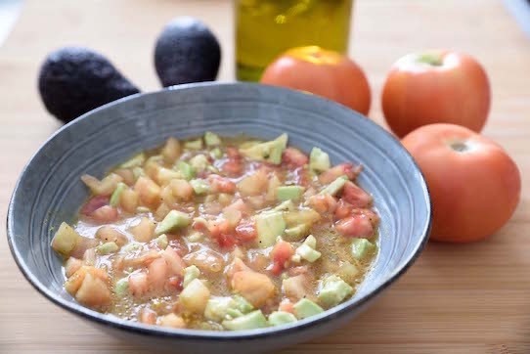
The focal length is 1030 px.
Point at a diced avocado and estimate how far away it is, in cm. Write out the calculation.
Location: (227, 307)
Endpoints: (204, 310), (251, 305)
Size in pixels = √((251 - 204)² + (310 - 305)²) = 47 px
True size ≈ 2.5 cm
Distance = focal length · true size / size in pixels = 1030 · 2.5 / 47 = 54.8 cm
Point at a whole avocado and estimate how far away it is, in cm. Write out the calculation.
Location: (79, 82)
Endpoints: (38, 83), (133, 84)
Size in pixels = √((133 - 38)² + (84 - 83)²) = 95 px
True size ≈ 6.7 cm
Distance = focal length · true size / size in pixels = 1030 · 6.7 / 95 = 72.6 cm
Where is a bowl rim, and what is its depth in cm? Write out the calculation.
Location: (211, 333)
Endpoints: (9, 245), (428, 237)
Size in pixels = √((428 - 9)² + (245 - 237)²) = 419 px
True size ≈ 20.7 cm
Distance = focal length · true size / size in pixels = 1030 · 20.7 / 419 = 50.9 cm
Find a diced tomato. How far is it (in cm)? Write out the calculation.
Location: (339, 172)
Endpoints: (319, 178), (360, 167)
Size in pixels = √((360 - 319)² + (178 - 167)²) = 42 px
True size ≈ 2.7 cm
Distance = focal length · true size / size in pixels = 1030 · 2.7 / 42 = 66.2 cm
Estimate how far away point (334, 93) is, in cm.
71.6
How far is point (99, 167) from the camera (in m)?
0.657
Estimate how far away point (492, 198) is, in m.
0.626
